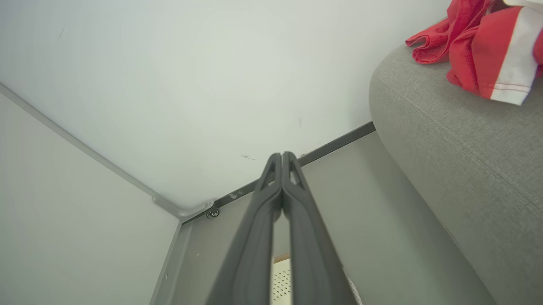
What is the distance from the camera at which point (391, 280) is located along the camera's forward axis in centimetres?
49.0

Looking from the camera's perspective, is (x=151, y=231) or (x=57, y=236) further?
(x=151, y=231)

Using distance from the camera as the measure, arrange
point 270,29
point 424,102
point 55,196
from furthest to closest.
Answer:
point 55,196 → point 270,29 → point 424,102

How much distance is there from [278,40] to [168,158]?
0.65 metres

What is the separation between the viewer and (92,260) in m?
0.70

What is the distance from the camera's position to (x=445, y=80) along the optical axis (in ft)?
0.95

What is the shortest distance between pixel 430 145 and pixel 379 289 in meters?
0.38

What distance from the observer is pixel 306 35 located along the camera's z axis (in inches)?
23.47

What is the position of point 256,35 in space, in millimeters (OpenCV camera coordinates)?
(-42, -378, 596)

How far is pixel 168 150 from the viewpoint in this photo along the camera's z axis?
87.9cm

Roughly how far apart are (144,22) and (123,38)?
0.09 m

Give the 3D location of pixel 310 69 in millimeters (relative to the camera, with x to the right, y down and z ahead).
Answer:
(122, -310, 658)

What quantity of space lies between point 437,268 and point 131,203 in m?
1.09

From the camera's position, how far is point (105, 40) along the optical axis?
0.62m

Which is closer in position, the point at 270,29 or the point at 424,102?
the point at 424,102

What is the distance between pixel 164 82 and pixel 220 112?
201 millimetres

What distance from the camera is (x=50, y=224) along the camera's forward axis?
655 millimetres

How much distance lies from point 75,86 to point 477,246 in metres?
1.13

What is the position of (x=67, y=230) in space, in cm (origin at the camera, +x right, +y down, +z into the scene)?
(-69.0, 21.3, 68.5)

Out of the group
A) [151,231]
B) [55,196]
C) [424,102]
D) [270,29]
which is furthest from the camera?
[151,231]

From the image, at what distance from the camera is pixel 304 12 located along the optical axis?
558 mm

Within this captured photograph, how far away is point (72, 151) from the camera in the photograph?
81.8 cm

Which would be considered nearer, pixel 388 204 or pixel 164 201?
pixel 388 204
